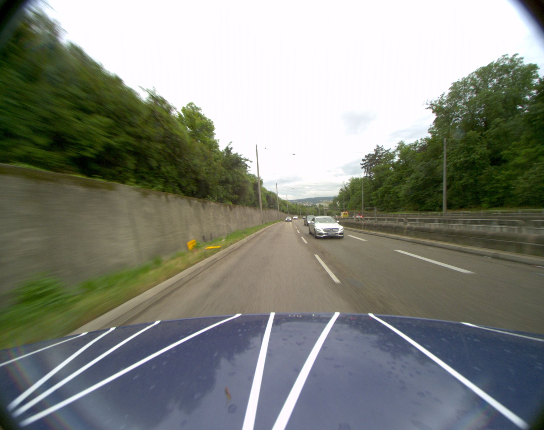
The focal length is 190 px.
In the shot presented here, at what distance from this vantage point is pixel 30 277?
3.00 metres

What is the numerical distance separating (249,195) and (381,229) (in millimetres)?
14957

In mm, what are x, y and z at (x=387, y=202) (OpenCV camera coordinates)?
(27241, -3583, 45629)

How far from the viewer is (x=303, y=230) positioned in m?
20.0

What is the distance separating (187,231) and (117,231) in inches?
122

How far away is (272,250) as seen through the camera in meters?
9.11

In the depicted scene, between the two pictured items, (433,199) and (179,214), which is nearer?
(179,214)

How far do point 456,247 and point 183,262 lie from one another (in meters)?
10.6

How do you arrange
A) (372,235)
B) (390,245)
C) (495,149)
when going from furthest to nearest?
(495,149) > (372,235) > (390,245)

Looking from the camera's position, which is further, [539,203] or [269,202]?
[269,202]

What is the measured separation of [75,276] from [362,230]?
16764 mm

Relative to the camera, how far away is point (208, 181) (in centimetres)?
1254

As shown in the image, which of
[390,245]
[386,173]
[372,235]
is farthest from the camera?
[386,173]

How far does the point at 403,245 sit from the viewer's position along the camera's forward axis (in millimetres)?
9940

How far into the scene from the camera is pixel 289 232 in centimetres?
1780

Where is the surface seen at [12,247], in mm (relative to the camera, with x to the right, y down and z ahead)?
(-3878, 452, 2845)

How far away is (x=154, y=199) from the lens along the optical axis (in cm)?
613

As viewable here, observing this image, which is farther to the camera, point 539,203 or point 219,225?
point 539,203

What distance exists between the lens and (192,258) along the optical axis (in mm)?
6749

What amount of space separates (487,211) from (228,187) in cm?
3073

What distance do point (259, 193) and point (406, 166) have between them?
41.9 metres

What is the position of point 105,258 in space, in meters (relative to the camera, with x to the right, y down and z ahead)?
(-3.70, 0.91, 4.21)

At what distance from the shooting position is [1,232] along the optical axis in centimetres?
276
